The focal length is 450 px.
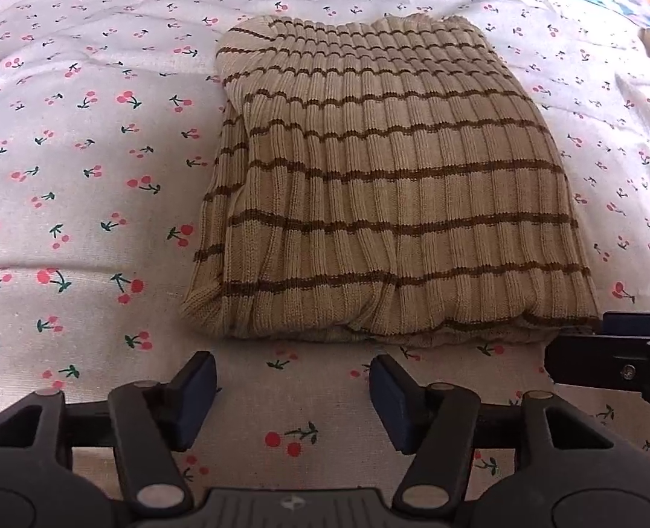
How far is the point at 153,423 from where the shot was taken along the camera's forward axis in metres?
0.08

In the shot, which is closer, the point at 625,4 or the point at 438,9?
the point at 438,9

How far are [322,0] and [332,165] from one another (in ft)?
0.96

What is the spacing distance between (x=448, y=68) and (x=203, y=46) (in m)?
0.19

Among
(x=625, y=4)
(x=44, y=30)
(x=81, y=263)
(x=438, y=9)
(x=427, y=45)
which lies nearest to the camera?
(x=81, y=263)

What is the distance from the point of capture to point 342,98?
22.3 cm

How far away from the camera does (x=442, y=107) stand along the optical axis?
0.22 m

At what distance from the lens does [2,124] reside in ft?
0.77

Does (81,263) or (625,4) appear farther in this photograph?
(625,4)

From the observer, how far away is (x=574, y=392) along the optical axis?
18.4 centimetres

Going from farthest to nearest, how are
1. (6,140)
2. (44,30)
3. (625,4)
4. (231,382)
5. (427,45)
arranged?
(625,4)
(44,30)
(427,45)
(6,140)
(231,382)

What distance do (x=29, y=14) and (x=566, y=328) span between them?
21.88 inches

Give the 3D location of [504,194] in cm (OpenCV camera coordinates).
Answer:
(8.3, -3.1, 19.5)

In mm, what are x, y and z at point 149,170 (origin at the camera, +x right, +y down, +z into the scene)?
(-96, -52, 231)

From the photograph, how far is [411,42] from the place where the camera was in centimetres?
28.6

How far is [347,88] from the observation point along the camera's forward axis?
226 mm

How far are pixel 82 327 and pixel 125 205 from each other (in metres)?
0.07

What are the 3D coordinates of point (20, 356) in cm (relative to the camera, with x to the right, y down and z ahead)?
(-11.9, 3.7, 14.5)

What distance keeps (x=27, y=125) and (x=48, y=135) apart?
2.1 cm

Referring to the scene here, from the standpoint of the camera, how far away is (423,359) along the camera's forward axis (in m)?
0.18

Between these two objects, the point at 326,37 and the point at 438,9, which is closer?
the point at 326,37

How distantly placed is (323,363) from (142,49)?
283mm

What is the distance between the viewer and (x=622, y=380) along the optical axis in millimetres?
121
